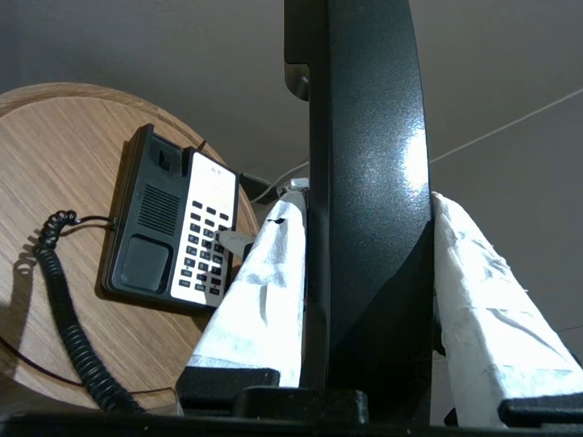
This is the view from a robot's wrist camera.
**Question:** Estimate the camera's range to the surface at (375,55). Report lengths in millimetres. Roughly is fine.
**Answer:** The depth is 116 millimeters.

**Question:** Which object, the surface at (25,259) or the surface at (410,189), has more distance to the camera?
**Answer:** Probably the surface at (25,259).

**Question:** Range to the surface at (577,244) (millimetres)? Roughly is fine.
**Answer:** 801 millimeters.

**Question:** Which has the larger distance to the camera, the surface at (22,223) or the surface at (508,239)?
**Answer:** The surface at (508,239) lies farther out.

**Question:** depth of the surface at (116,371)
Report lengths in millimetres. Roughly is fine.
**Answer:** Approximately 415 millimeters.

